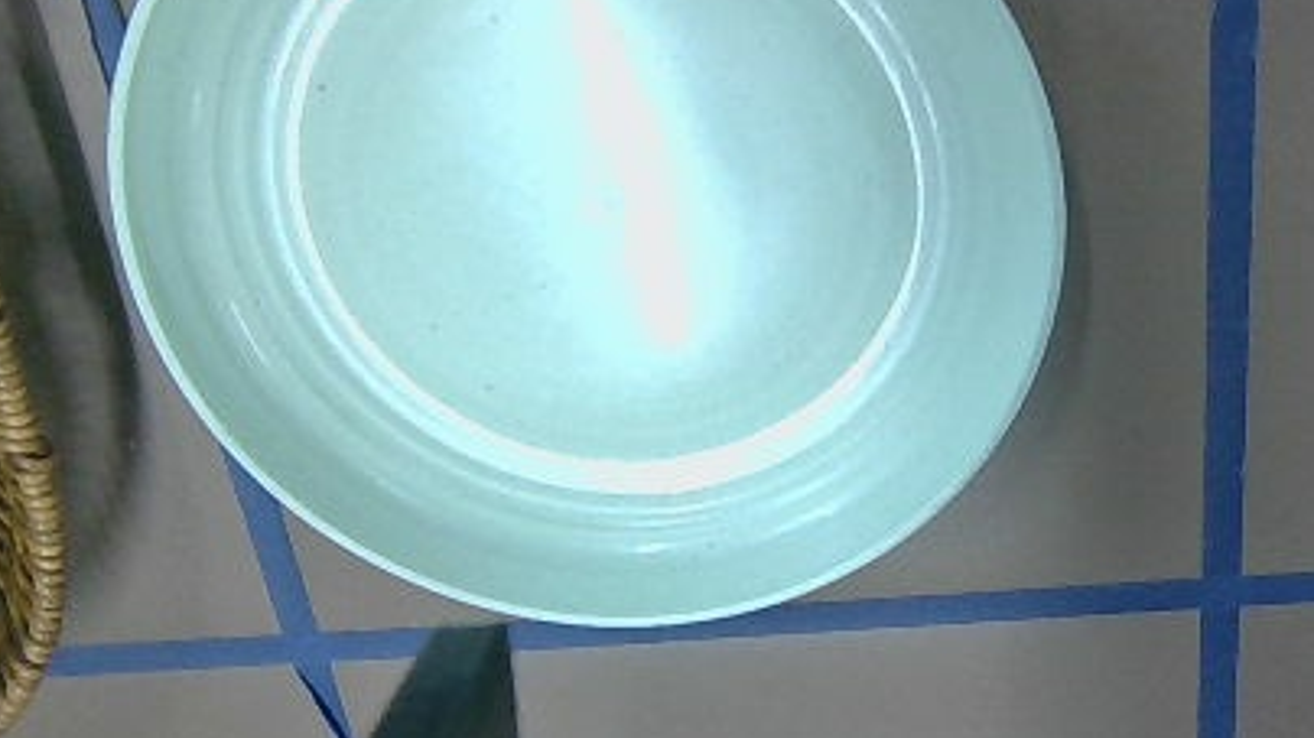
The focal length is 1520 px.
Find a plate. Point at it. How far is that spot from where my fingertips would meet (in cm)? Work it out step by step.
Where the fingertips would meet: at (967, 655), depth ≈ 15.9 cm
Plate: at (590, 190), depth ≈ 33.2 cm
Ahead = object depth - fingertip depth = 33.2 - 15.9 = 17.3 cm
Right of the fingertips ≈ -7.0 cm
Down from the fingertips ≈ -6.0 cm
Straight-line distance = sqrt(ahead^2 + right^2 + down^2) = sqrt(17.3^2 + (-7.0)^2 + (-6.0)^2) = 19.6 cm
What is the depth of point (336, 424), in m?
0.350
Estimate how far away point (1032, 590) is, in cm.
38.6
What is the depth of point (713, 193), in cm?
33.1
